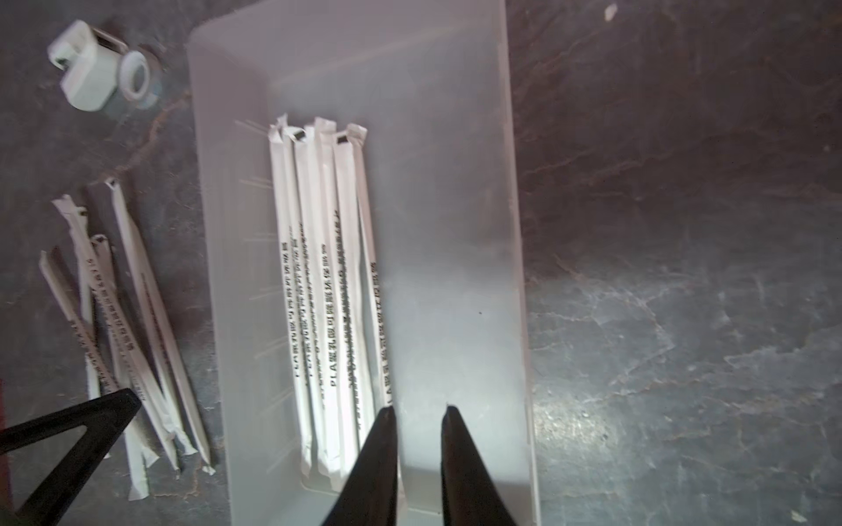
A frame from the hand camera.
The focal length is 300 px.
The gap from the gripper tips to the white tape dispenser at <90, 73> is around 38.3 centimeters.
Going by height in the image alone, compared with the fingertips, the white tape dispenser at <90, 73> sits higher.
